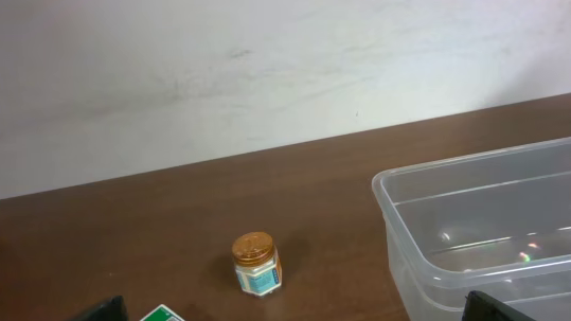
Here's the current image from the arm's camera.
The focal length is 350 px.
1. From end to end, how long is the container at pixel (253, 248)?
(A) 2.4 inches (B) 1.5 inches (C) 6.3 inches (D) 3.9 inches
A
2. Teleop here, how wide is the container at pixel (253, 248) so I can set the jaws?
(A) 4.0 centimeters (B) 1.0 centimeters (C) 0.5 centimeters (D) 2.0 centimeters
A
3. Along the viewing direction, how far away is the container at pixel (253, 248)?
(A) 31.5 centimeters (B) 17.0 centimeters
A
